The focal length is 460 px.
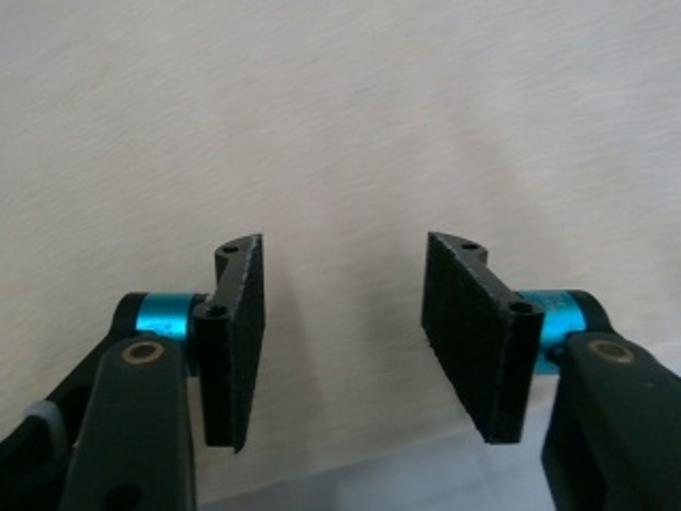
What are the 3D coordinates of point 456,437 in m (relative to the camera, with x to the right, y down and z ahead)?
(0.036, 0.056, 0.147)

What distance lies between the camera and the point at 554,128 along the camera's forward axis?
185 mm

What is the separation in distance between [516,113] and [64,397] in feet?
0.60

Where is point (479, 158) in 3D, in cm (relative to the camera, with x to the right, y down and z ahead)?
(5.3, -3.7, 18.2)

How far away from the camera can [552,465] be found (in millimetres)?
75

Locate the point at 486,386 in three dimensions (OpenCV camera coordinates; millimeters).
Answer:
(25, 22, 81)

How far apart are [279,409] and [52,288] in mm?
99

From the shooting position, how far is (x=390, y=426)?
150 millimetres

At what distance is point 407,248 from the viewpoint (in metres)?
0.17

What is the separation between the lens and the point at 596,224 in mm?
166

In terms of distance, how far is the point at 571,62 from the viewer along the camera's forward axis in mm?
196

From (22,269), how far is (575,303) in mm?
186

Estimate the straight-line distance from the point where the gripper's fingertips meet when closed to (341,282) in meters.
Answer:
0.06

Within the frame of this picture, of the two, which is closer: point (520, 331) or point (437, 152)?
point (520, 331)

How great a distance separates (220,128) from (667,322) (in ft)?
0.57

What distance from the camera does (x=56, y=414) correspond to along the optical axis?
0.06 meters

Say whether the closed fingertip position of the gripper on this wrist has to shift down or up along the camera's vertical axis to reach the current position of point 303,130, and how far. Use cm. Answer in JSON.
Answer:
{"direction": "up", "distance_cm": 5.8}

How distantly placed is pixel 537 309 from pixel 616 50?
0.17m

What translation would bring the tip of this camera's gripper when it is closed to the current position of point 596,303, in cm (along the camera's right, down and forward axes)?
(4.7, 0.2, -2.6)

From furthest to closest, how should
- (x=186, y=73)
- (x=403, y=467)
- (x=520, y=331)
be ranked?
(x=186, y=73) → (x=403, y=467) → (x=520, y=331)

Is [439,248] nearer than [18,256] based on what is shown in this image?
Yes

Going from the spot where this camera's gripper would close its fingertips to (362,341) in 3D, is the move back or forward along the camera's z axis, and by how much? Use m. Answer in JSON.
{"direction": "forward", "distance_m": 0.047}

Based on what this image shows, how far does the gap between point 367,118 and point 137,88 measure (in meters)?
0.11

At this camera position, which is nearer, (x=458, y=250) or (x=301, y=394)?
(x=458, y=250)

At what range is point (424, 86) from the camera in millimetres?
195

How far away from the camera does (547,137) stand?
18.3 centimetres

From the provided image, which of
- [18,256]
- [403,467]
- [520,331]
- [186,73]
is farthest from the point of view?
[186,73]
